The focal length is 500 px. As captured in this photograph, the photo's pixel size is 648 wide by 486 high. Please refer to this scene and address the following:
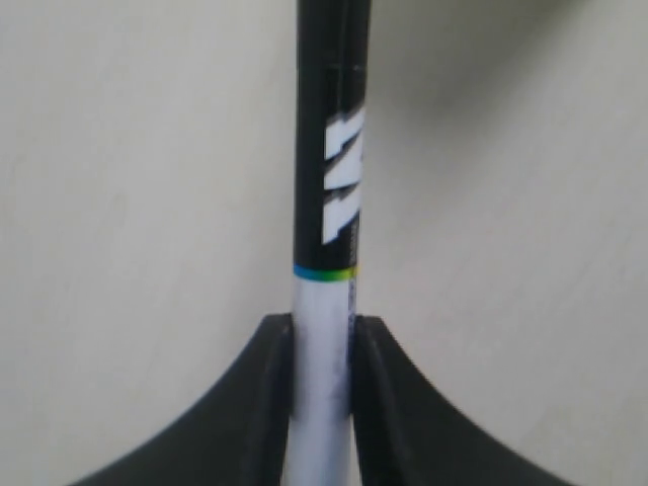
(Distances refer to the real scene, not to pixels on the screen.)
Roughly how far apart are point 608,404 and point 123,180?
0.624 feet

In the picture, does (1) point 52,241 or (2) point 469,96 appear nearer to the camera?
(2) point 469,96

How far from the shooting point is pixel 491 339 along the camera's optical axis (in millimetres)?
145

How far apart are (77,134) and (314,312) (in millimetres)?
175

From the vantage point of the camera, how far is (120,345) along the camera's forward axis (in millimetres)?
218

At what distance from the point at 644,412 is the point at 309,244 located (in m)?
0.10

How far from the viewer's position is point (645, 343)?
0.13 metres

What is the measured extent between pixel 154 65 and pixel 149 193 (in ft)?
0.17

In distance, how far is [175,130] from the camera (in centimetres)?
19.8

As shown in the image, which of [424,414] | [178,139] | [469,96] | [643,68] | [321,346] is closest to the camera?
[424,414]

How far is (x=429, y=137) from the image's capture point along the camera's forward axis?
5.94 inches

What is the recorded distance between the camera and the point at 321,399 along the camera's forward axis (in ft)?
0.34

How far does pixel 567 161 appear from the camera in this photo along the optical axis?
134 millimetres

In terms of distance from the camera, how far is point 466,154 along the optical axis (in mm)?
146

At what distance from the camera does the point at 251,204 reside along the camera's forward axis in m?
0.18

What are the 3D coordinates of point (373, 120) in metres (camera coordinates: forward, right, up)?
(0.159, 0.016, 0.032)

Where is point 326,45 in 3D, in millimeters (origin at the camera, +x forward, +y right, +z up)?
(88, 1, 31)

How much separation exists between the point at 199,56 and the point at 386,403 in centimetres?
15.5

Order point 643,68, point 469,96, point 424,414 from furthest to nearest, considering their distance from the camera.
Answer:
point 469,96
point 643,68
point 424,414

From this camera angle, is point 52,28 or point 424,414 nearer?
point 424,414

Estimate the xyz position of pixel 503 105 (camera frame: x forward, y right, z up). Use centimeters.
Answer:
(14.1, 5.1, 3.2)

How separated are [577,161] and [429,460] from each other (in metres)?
0.10
